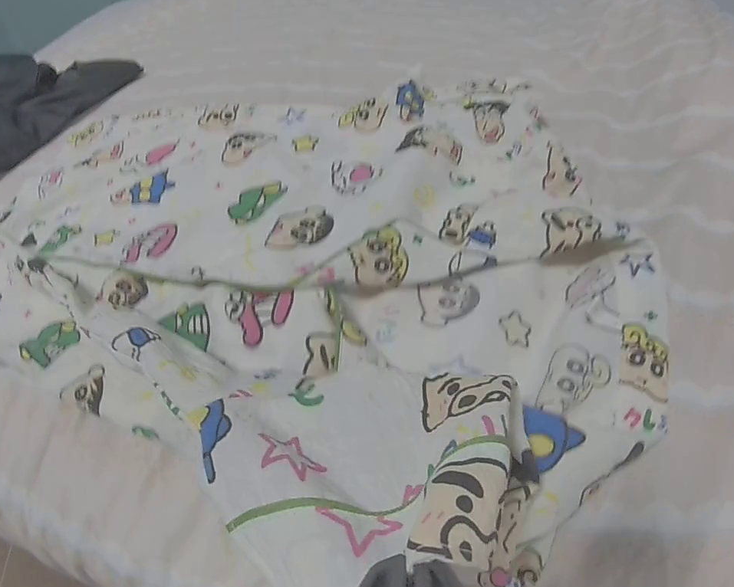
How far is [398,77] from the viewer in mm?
443

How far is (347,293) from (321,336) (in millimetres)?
39

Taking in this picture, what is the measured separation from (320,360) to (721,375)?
24.4cm

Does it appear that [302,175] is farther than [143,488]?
Yes

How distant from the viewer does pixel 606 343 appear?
194 mm

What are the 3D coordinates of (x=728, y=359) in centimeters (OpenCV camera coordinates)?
(23.1, 3.4, 19.2)

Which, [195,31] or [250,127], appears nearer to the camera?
[250,127]

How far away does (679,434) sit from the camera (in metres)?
0.171

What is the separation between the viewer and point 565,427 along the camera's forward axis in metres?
0.151

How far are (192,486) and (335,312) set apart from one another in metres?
0.119

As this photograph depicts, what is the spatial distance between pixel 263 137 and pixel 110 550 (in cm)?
34.1

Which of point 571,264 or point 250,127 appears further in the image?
point 250,127

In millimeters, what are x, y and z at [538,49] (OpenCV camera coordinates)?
(234, -356, 499)

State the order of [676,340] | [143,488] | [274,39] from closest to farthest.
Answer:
[143,488]
[676,340]
[274,39]

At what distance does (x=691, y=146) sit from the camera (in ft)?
0.985

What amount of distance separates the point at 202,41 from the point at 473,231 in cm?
65.8

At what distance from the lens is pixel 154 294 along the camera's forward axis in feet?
0.828

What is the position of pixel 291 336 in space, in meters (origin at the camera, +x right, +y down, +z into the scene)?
(-0.041, 0.023, 0.212)

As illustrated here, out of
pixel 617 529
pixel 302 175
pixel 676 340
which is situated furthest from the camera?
pixel 302 175

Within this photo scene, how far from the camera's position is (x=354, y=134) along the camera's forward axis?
0.356 m

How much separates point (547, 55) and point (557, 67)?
0.208 feet

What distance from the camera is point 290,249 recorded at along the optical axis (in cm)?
25.9

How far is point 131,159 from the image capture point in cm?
37.0
